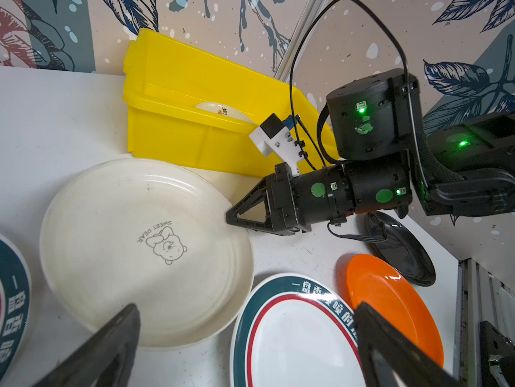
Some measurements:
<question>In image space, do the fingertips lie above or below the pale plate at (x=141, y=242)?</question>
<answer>Below</answer>
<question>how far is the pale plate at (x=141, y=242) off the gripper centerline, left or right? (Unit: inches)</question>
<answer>4 in to the left</answer>
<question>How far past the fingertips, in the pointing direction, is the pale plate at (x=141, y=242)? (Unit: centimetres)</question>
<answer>Around 13 cm</answer>
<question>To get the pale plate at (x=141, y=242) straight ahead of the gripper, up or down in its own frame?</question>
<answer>Down</answer>
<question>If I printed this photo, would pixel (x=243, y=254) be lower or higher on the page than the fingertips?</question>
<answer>Higher</answer>
